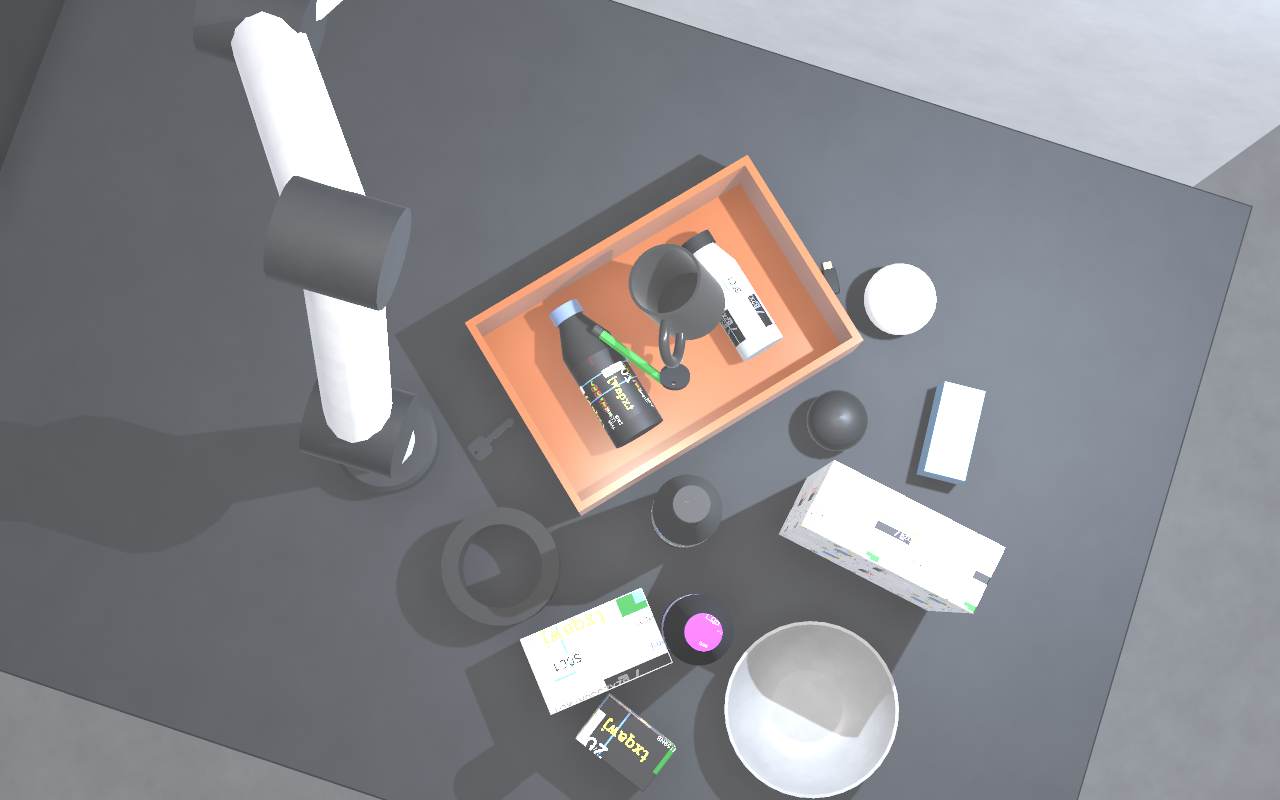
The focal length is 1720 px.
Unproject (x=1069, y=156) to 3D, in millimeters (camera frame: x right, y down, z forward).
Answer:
(412, -234, 1653)

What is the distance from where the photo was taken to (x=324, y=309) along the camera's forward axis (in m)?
1.198

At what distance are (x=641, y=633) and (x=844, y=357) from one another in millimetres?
328

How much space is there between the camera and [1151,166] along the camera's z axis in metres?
1.925

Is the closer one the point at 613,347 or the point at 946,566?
the point at 946,566

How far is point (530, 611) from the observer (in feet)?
5.096

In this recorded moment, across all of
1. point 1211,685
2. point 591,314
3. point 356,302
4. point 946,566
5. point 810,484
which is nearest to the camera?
point 356,302

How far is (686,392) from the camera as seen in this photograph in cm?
162.2

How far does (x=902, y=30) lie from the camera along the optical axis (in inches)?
69.57

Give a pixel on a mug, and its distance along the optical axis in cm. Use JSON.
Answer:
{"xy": [669, 290], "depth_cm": 159.7}

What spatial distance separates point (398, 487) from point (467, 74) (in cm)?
40.5

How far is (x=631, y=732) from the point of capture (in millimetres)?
1537

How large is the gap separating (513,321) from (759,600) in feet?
1.146

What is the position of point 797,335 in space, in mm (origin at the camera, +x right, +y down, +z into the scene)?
(149, -61, 1628)

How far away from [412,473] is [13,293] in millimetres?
423

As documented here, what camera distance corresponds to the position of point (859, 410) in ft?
5.164

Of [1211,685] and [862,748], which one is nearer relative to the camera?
[862,748]

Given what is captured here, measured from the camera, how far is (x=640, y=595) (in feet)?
5.052
